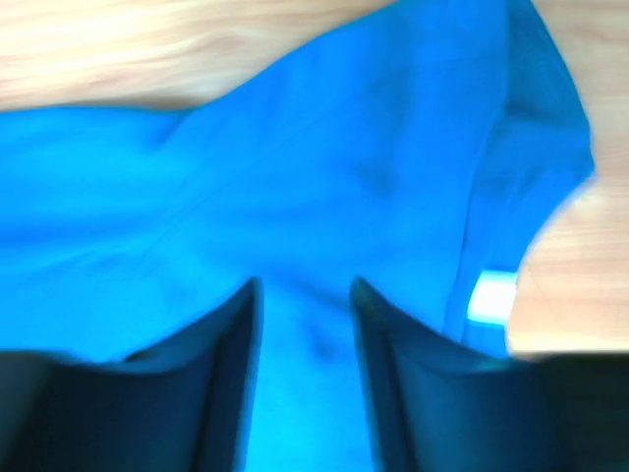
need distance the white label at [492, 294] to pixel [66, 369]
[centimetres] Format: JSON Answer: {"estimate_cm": 22.0}
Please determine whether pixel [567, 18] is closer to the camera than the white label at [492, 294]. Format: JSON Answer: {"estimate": true}
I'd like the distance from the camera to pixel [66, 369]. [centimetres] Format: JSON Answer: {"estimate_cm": 3.5}
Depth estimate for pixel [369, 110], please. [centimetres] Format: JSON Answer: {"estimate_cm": 18.2}
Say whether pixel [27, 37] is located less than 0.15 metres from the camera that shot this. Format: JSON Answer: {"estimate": false}
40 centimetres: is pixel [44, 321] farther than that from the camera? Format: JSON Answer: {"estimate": false}
